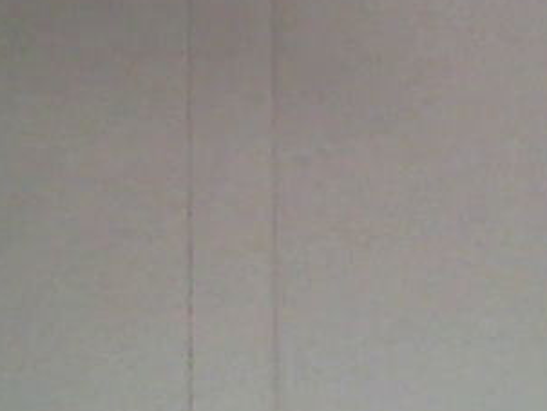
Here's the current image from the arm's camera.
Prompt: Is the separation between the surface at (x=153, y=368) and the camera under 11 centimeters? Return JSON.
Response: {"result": false}

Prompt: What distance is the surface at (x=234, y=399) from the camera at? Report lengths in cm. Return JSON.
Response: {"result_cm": 27.2}

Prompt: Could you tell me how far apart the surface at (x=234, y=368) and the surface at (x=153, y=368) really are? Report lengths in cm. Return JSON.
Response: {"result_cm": 3.2}

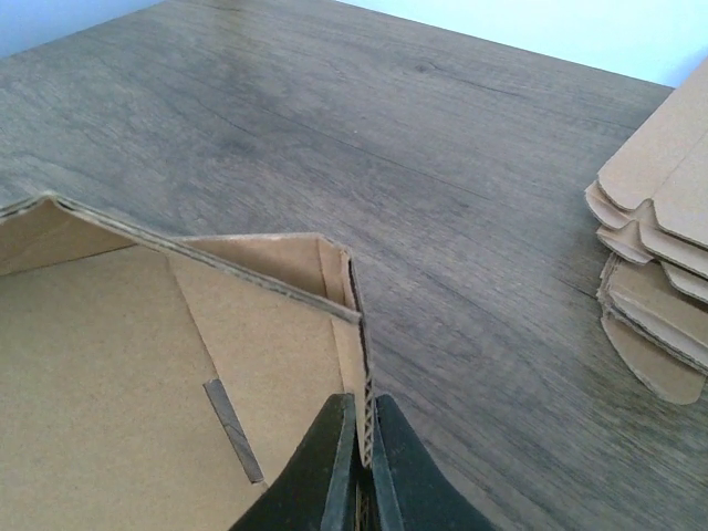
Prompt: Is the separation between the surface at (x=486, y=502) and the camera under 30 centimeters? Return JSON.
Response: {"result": true}

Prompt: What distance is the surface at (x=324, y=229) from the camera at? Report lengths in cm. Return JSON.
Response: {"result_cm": 26.7}

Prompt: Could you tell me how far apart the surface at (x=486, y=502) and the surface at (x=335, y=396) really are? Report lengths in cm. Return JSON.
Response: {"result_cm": 11.3}

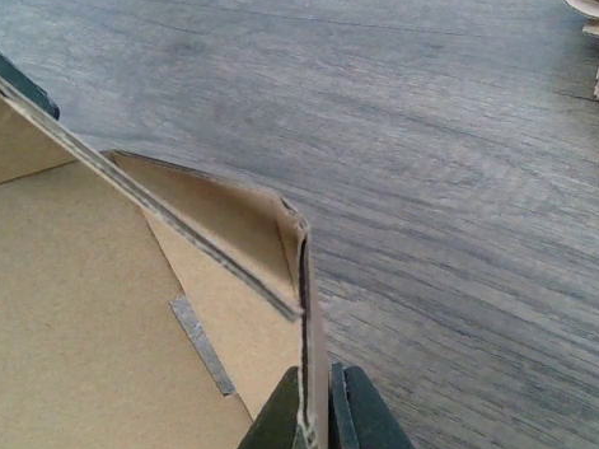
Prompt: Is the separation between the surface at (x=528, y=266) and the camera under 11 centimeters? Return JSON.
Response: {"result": false}

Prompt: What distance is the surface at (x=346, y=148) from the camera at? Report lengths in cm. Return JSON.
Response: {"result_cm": 25.5}

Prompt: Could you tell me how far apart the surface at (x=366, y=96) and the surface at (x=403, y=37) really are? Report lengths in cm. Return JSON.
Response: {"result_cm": 5.8}

